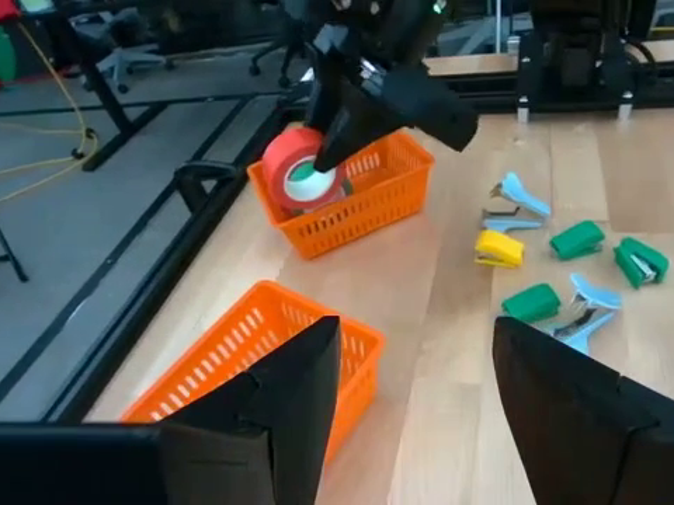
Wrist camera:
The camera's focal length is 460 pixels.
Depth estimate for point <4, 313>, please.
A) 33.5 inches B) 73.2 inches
B) 73.2 inches

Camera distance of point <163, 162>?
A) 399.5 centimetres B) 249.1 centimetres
B) 249.1 centimetres

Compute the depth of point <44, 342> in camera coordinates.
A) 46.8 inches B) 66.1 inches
B) 66.1 inches

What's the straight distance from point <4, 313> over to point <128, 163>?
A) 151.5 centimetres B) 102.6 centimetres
B) 102.6 centimetres

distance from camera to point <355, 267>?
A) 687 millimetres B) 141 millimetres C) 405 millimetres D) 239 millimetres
C) 405 millimetres

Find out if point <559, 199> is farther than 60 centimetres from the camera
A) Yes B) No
B) No

